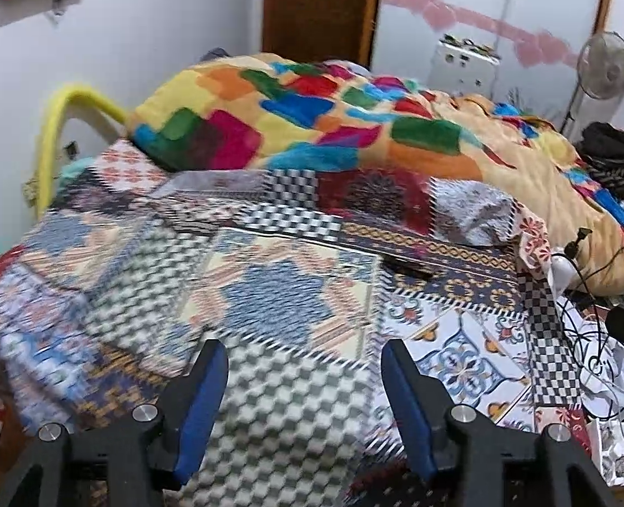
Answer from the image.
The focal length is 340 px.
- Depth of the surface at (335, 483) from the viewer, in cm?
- About 28.8 centimetres.
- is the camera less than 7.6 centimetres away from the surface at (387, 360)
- Nope.
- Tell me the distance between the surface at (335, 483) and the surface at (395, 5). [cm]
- About 218.1 centimetres.
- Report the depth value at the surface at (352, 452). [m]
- About 0.282 metres.
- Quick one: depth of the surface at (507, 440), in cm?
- About 6.6 centimetres.
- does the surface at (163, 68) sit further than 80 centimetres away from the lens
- Yep.
